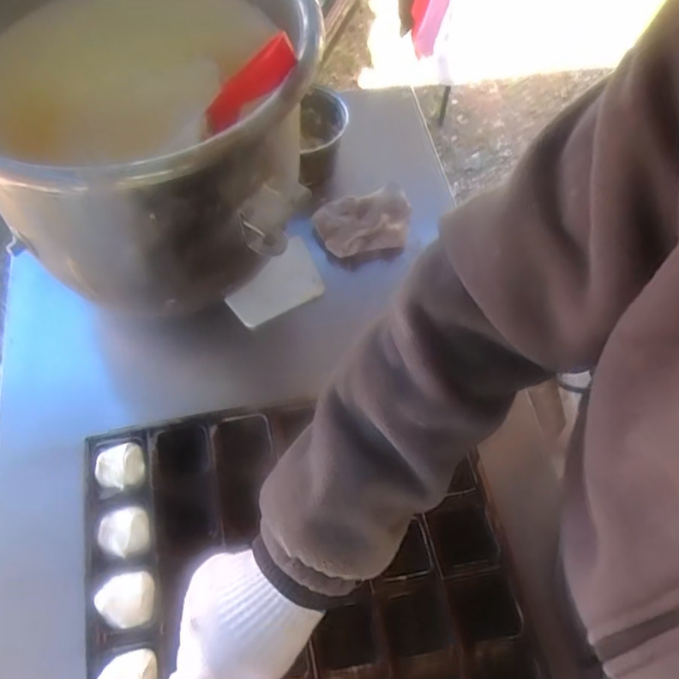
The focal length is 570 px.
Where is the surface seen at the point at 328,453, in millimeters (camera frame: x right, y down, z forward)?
(-8, 77, 384)

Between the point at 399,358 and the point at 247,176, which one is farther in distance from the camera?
the point at 247,176

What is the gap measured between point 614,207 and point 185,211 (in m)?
0.299

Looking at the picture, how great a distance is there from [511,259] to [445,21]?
267.5cm

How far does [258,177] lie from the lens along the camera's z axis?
490mm

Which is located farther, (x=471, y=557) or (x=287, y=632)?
(x=471, y=557)

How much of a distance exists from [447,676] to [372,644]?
0.066 metres

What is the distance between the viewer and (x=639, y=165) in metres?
0.261

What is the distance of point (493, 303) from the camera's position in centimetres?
33.2

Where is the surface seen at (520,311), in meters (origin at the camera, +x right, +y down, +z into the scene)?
(0.098, -0.015, 0.325)

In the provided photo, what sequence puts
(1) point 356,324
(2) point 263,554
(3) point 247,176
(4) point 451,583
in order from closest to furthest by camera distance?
1. (2) point 263,554
2. (3) point 247,176
3. (4) point 451,583
4. (1) point 356,324

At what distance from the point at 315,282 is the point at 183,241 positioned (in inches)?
9.50

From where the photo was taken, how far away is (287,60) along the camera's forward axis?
466mm

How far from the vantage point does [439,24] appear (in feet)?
8.522

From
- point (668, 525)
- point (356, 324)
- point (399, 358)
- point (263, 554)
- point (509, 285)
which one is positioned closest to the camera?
point (668, 525)

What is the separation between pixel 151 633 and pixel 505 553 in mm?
328

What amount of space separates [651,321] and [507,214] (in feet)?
0.313

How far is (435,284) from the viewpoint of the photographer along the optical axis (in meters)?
0.361

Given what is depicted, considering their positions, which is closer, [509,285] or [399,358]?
[509,285]

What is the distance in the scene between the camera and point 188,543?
0.526 meters

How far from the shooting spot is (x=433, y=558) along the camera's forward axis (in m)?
0.528

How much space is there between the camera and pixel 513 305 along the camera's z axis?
0.325m

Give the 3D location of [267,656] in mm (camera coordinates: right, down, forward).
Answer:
(-51, 222, 389)
